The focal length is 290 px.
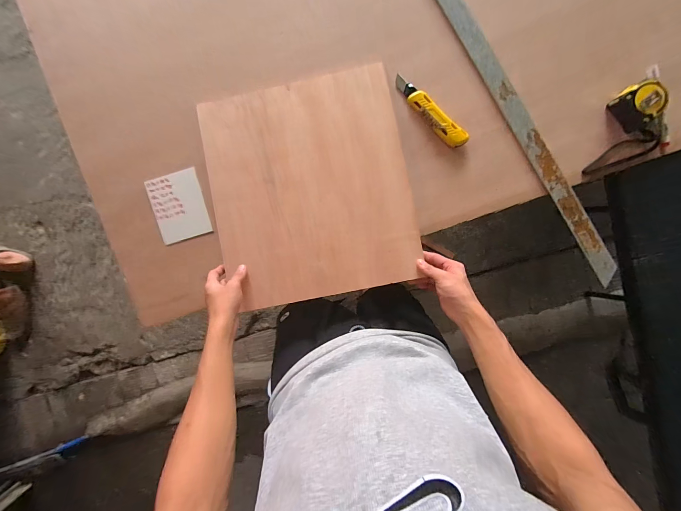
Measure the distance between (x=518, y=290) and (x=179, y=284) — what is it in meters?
1.342

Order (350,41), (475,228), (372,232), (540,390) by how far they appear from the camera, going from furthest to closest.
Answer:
(475,228)
(350,41)
(372,232)
(540,390)

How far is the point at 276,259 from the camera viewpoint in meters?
0.532

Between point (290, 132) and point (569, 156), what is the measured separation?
531mm

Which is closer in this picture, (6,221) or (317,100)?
(317,100)

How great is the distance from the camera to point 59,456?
4.598 ft

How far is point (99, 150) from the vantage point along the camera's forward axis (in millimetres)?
566

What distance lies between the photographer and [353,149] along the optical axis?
1.738 feet

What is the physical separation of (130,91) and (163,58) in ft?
0.302

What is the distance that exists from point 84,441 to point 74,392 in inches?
9.44

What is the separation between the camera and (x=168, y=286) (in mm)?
609

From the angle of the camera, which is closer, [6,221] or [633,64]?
[633,64]

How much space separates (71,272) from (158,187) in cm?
126.1

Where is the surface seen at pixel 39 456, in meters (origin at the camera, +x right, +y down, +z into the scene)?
(-1.527, 1.018, 1.496)

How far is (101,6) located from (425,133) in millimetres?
646

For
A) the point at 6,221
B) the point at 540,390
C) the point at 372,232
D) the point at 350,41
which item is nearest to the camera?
the point at 540,390

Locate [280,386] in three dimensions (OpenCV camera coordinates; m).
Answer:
(-0.095, 0.206, 0.466)

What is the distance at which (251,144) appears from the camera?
0.546 m

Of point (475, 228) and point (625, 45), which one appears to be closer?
point (625, 45)

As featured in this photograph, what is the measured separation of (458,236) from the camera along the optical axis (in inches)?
51.96

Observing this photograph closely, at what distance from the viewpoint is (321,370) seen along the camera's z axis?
1.363ft

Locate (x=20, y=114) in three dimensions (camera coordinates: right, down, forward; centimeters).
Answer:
(-149.7, -65.8, 138.1)

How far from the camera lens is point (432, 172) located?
562 mm
